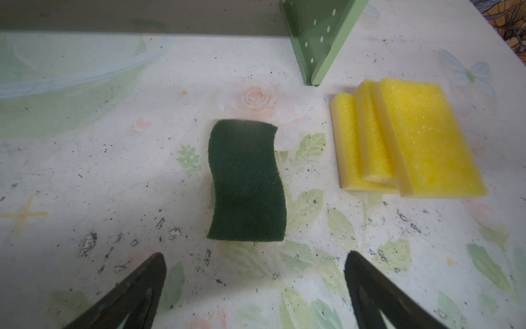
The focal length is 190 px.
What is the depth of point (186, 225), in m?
0.175
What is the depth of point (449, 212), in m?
0.222
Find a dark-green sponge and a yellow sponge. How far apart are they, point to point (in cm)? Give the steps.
Dark-green sponge: at (251, 209), depth ≈ 16.4 cm
Yellow sponge: at (430, 154), depth ≈ 16.6 cm
Gap in the image plane ≈ 16.7 cm
Depth gap = 16.6 − 16.4 = 0.2 cm
Distance = √(gap in the image plane² + depth gap²) = √(16.7² + 0.2²) = 16.7 cm
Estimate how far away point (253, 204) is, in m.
0.166
